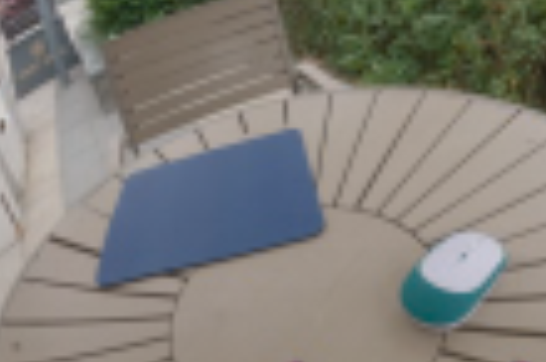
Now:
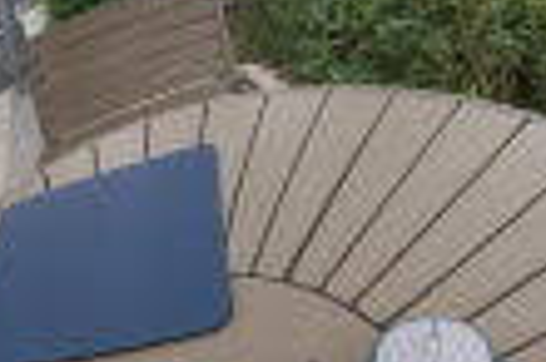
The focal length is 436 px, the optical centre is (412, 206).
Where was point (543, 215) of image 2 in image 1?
[520, 173]
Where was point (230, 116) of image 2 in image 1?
[305, 109]
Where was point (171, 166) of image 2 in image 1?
[268, 143]
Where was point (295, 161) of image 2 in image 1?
[357, 139]
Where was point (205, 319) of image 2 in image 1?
[306, 229]
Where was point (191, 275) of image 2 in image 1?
[296, 207]
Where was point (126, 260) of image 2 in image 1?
[247, 201]
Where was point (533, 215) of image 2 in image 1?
[513, 173]
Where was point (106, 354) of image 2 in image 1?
[239, 255]
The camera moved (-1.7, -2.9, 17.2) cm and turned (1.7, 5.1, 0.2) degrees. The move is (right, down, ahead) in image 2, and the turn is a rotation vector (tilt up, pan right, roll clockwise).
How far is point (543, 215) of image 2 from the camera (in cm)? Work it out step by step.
Match in image 1: (520, 173)
Lens distortion: small
Corrected for the turn = (520, 173) rotated by (-1.7, -5.1, -0.2) degrees = (479, 186)
Shift in x = 479 - 543 = -64 px
Pixels from centre = 479 - 412 = 67 px
Depth = (focal length · move right - pixels from centre · move ahead) / shift = (436 · (-1.7) - 67 · 17.2) / (-64) = (-741.2 - 1152.4) / (-64) = -1893.6 / (-64) = 29.6 cm
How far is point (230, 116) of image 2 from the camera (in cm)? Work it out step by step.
Match in image 1: (305, 109)
Lens distortion: too large to triangulate
Estimated depth ≈ 41.2 cm
